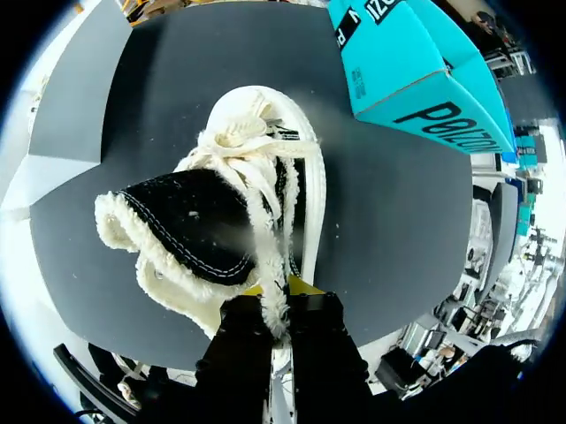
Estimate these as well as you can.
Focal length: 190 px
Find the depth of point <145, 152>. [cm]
18.0
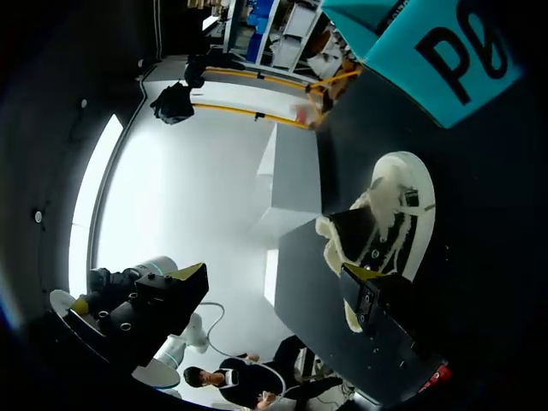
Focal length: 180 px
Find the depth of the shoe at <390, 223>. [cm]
16.9
